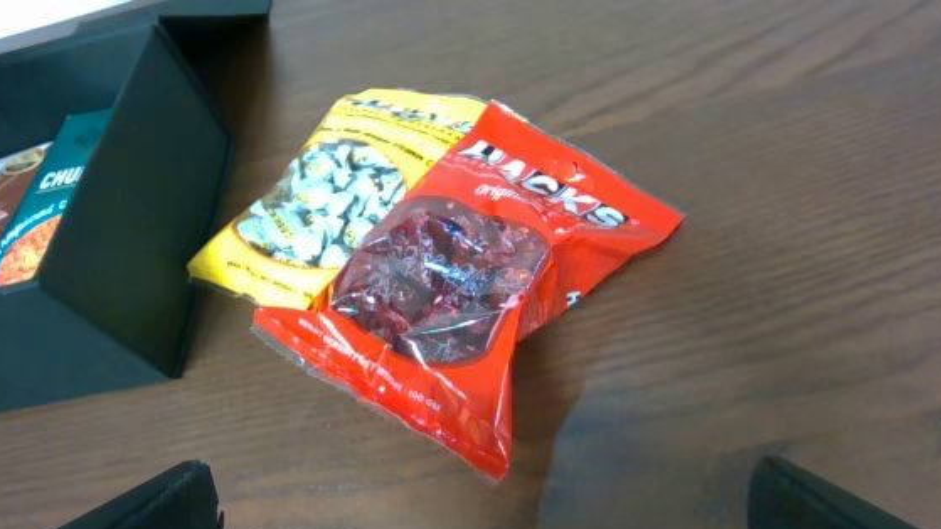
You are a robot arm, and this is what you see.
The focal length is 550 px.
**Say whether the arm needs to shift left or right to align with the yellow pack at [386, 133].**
left

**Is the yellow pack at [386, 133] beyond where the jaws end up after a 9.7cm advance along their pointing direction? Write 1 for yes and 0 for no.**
1

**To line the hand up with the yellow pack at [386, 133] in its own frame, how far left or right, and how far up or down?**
4.7cm to the left, then 3.2cm up

